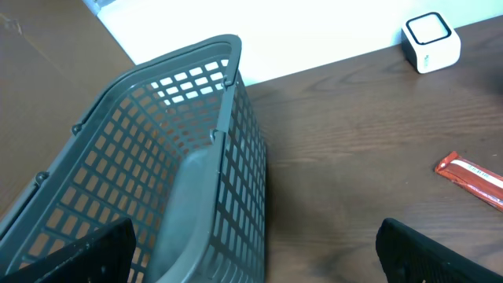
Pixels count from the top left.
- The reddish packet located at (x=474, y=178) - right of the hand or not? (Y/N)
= Y
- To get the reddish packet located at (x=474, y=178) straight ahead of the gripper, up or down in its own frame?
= down
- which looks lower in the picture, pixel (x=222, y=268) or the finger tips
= pixel (x=222, y=268)
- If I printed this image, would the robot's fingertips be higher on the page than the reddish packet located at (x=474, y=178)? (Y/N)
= N
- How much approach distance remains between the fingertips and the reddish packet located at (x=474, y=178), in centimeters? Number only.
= 25.4
